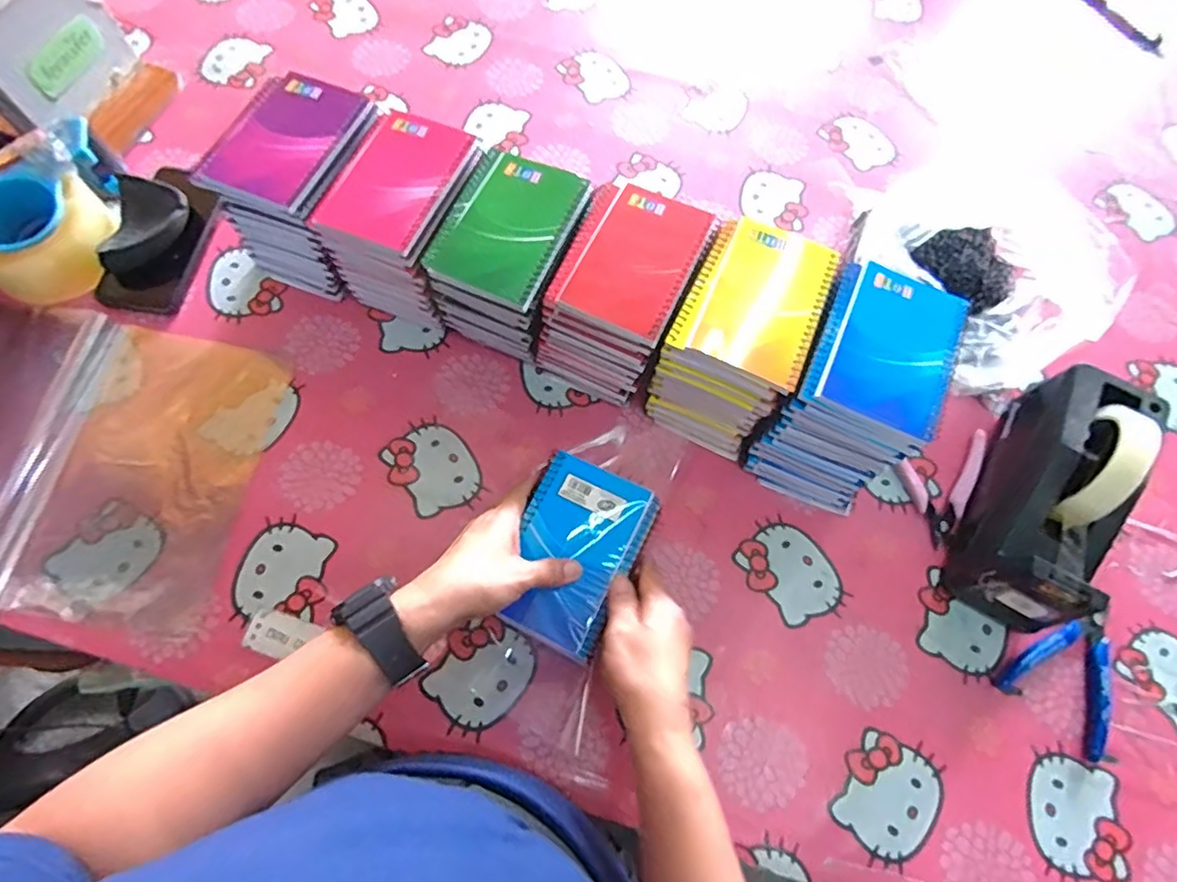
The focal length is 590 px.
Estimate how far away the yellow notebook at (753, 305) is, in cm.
44.2
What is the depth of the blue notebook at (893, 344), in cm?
43.1
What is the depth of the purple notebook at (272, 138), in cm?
48.6
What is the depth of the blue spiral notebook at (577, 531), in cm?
43.9
